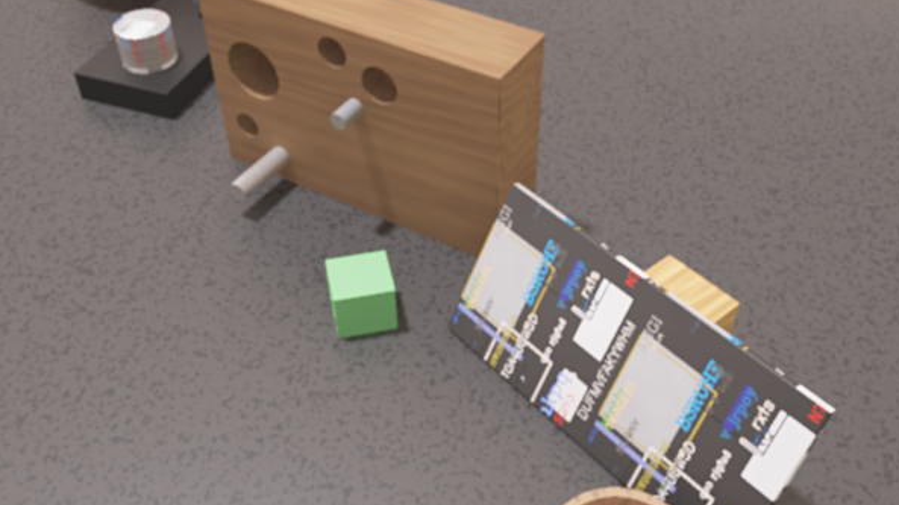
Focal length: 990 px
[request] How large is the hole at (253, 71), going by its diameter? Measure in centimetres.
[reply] 3.6
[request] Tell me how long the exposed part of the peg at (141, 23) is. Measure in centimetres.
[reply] 2.6
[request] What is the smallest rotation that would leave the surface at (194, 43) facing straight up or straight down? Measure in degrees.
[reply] 0
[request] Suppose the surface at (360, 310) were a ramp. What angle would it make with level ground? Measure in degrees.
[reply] 90
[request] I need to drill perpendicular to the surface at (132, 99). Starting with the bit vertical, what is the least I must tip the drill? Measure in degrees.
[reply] 90
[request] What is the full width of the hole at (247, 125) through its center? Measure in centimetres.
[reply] 1.6
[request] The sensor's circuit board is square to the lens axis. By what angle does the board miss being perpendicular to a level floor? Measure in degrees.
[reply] 44
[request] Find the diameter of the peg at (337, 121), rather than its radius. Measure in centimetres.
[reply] 0.9
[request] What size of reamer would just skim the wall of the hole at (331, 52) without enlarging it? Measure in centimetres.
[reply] 1.8
